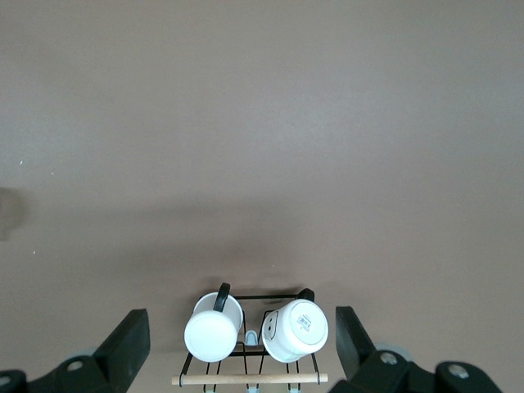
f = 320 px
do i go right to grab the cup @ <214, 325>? no
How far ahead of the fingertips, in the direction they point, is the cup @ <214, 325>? About 33.2 cm along the axis.
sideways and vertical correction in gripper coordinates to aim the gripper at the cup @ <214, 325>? Move 6.8 cm to the left and 18.8 cm down.
